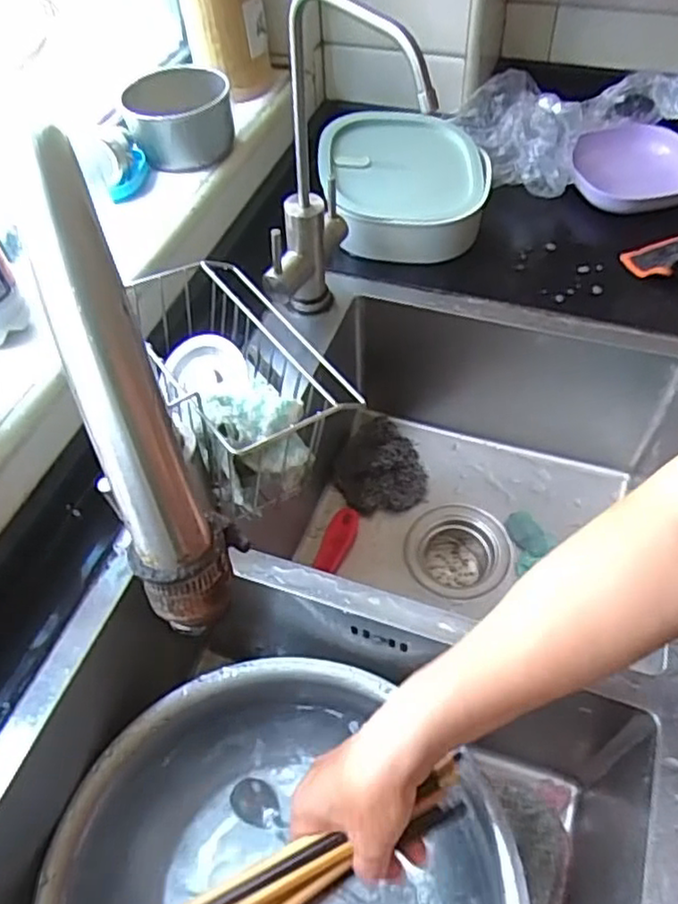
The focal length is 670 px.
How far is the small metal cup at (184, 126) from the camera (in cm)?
68.6
